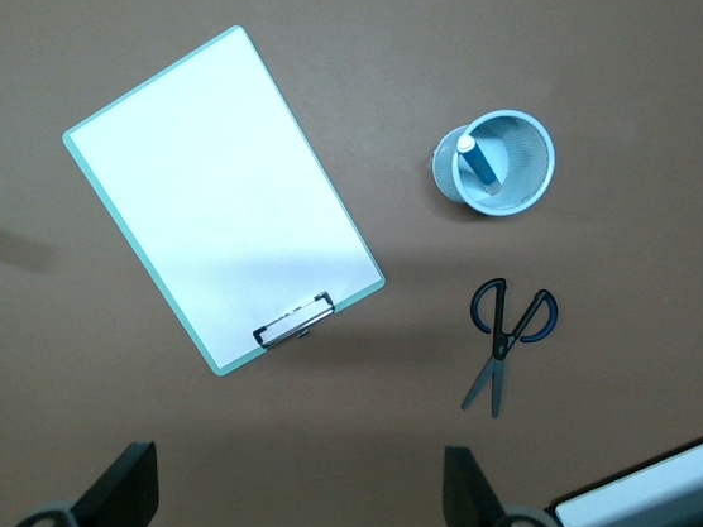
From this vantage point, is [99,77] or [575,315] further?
[575,315]

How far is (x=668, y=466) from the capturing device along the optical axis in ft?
1.861

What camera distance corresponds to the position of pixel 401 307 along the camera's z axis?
0.547 meters

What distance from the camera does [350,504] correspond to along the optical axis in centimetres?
58.2

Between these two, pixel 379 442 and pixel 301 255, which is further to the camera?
pixel 379 442

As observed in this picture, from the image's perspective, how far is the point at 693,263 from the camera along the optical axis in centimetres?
55.0

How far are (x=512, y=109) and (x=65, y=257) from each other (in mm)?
506

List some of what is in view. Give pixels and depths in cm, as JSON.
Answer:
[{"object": "short light-blue marker", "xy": [479, 163], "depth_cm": 44.7}]

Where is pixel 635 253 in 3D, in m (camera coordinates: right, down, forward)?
(0.313, -0.011, 0.546)

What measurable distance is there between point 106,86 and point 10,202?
165mm

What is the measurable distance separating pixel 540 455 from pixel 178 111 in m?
0.564

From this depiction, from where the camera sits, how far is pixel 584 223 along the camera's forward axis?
539mm

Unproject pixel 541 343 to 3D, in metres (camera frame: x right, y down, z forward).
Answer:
(0.216, 0.091, 0.558)

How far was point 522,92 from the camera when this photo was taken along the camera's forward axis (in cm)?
51.6

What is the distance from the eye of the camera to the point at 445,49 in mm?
507

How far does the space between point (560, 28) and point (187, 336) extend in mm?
512

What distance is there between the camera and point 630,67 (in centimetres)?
51.5
